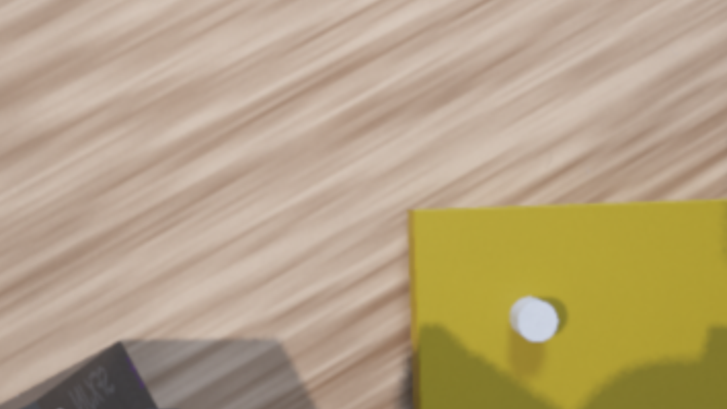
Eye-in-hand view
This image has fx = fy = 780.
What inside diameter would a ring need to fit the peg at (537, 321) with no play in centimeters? 1.0 cm
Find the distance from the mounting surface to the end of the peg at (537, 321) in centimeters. 0.8 cm
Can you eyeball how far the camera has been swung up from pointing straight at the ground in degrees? 4 degrees
